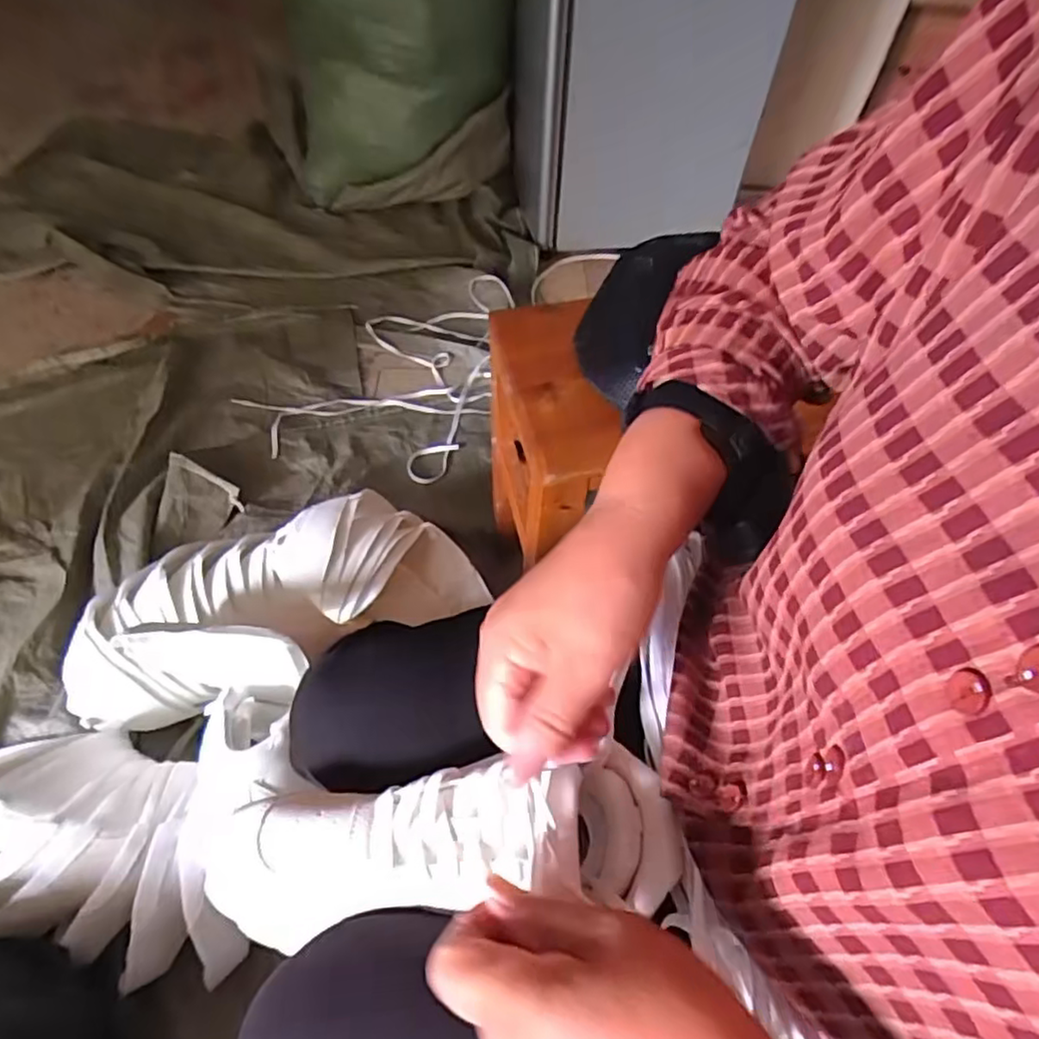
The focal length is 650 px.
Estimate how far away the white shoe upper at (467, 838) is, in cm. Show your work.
Edges: (209, 847), (681, 847)
True size ≈ 24.2 cm
Size in the image = 681 - 209 = 472 px
Depth = focal length · true size / size in the image = 650 · 24.2 / 472 = 33.3 cm
